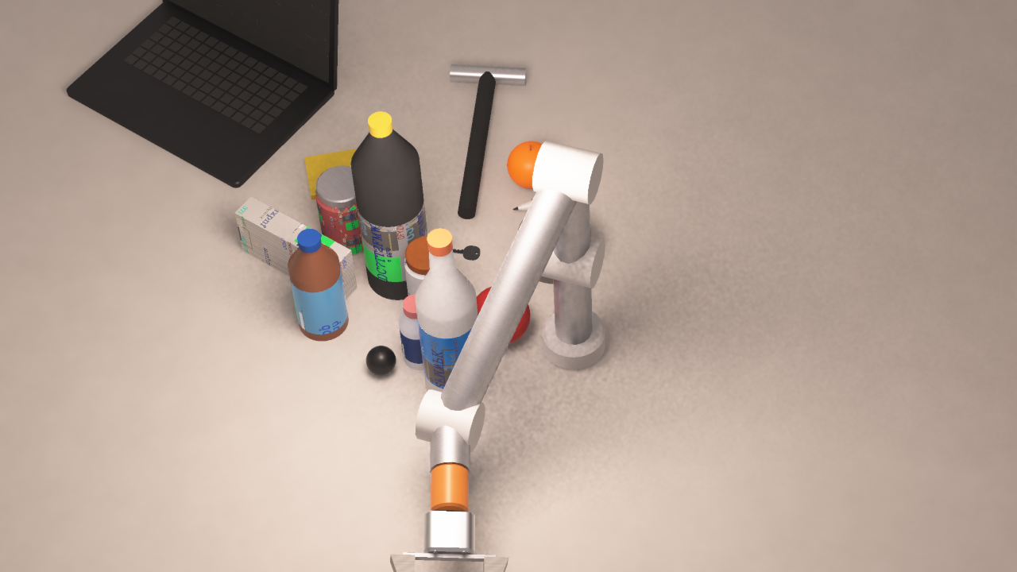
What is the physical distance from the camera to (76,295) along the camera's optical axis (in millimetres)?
2906

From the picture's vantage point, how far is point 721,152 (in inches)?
118.83

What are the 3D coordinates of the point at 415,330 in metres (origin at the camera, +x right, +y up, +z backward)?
(-0.120, -0.058, -2.741)

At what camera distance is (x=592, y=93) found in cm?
309.9

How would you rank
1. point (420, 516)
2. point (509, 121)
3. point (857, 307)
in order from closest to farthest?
point (420, 516), point (857, 307), point (509, 121)

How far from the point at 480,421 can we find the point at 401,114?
63.6 centimetres

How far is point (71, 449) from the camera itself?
108.27 inches

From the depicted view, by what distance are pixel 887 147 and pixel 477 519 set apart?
0.832 m

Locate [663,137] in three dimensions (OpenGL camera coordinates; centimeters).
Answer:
(22.1, 21.2, -304.0)

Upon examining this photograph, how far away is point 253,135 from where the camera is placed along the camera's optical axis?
3059 mm

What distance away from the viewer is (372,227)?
2.767 metres

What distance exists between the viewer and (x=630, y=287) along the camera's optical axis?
9.435 feet

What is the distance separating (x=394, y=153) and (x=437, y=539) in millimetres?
497

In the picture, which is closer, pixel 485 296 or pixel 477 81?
pixel 485 296

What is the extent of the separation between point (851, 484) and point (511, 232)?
23.64 inches

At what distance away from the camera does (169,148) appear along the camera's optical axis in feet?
10.011

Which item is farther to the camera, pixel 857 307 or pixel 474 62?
pixel 474 62
